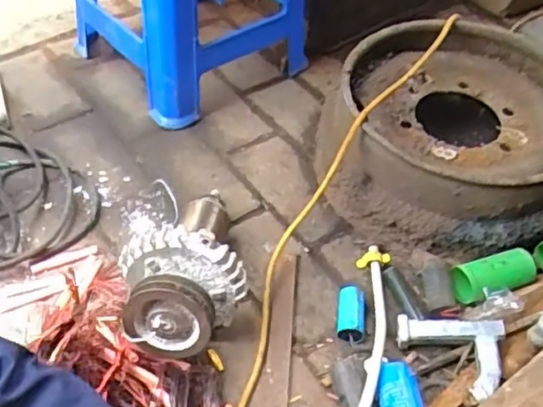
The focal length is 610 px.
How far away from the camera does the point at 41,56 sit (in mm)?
1315

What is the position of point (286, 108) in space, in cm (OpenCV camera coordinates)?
(2.9, -18.6, 120.8)

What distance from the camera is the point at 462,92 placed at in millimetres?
1070

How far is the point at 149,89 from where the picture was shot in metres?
1.130

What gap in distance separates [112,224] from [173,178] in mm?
144

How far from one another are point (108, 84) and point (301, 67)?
39.3cm

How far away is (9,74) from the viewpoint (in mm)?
1252

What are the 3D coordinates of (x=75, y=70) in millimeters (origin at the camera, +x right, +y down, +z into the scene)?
(-413, -280, 1287)

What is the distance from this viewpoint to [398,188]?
2.948 ft

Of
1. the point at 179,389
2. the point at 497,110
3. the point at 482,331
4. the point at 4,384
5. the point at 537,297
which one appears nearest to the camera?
the point at 4,384

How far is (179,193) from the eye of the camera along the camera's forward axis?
3.382ft

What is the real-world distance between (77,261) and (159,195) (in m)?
0.179

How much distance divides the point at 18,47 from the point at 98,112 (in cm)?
35.0

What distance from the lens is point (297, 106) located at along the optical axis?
47.97 inches

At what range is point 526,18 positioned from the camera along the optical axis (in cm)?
145.9

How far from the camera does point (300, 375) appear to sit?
809 millimetres

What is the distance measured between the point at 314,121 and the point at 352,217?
0.857 feet

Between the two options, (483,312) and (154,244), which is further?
(483,312)

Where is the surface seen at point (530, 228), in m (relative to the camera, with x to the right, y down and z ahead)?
(0.386, 0.038, 0.929)

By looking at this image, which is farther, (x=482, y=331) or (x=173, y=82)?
(x=173, y=82)

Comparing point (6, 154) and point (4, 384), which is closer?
point (4, 384)

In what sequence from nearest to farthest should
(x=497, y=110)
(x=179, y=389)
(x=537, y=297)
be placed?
1. (x=179, y=389)
2. (x=537, y=297)
3. (x=497, y=110)

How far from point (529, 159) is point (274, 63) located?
1.849ft
